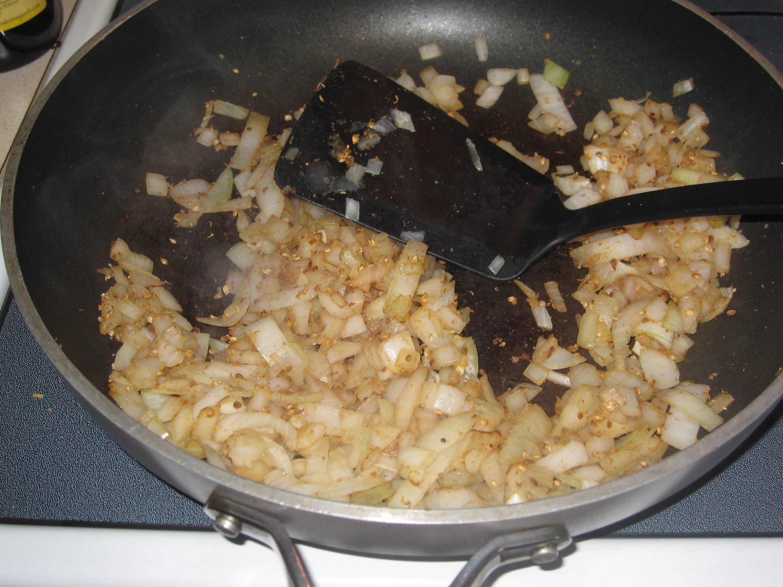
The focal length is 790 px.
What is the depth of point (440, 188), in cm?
28.5
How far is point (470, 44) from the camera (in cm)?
33.1
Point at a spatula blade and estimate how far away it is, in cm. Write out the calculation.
Pixel: (416, 174)
Edge pixels: (301, 117), (547, 237)
Apparent span = √((547 − 301)² + (237 − 117)²) = 274 px
Physical span ≈ 10.0 cm
Depth = focal length × physical span ÷ apparent span = 790 × 10.0 ÷ 274 = 28.8 cm
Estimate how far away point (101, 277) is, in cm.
27.7
